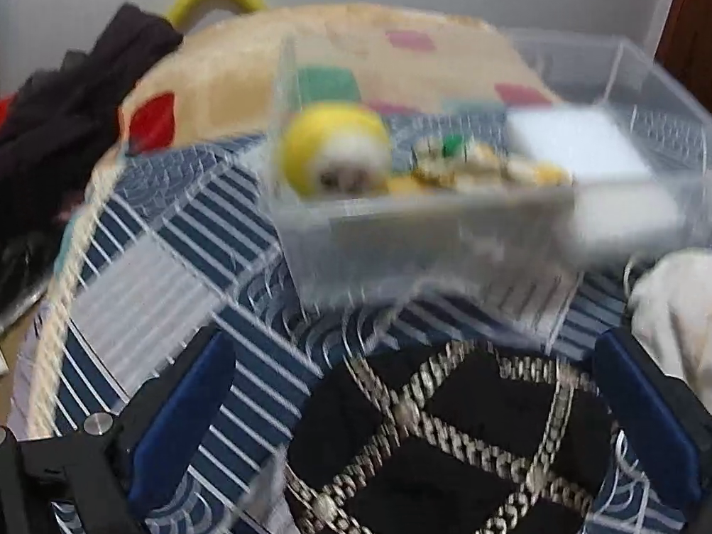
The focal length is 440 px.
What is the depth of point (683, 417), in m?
0.067
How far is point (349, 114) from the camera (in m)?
0.183
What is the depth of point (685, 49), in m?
1.811
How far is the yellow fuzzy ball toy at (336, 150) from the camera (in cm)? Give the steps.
Physical span ≈ 4.9 cm
Edge pixels: (277, 150), (391, 150)
Span in pixels = 391 − 277 = 114 px
Distance = focal length × physical span ÷ span in pixels = 440 × 4.9 ÷ 114 = 18.9 cm
